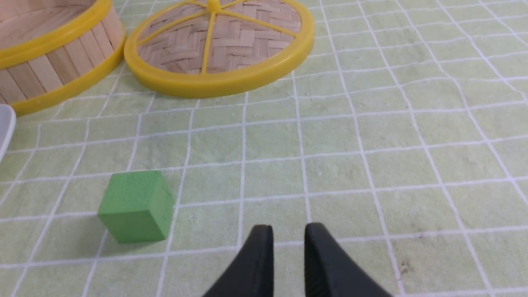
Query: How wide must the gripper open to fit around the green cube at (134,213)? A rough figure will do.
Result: About 5 centimetres
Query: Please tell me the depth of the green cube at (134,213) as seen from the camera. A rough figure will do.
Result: About 24 centimetres
